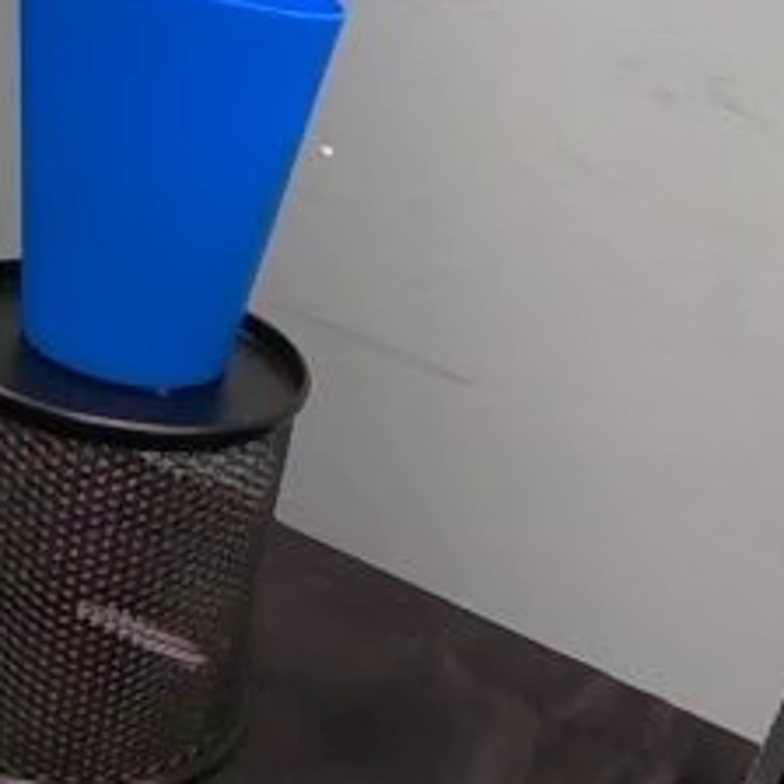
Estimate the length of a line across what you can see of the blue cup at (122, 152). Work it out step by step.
True span: about 5.1 cm
Edges: (23, 119), (278, 204)
Span in the image = sqrt((278 - 23)^2 + (204 - 119)^2) = 269 px
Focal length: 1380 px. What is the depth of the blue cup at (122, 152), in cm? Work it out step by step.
Depth = focal length * true span / span in the image = 1380 * 5.1 / 269 = 26.2 cm
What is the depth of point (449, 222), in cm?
70.6
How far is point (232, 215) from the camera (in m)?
0.270
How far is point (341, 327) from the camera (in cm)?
74.7
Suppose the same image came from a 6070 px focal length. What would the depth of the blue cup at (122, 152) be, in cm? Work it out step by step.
Depth = focal length * true span / span in the image = 6070 * 5.1 / 269 = 115.1 cm
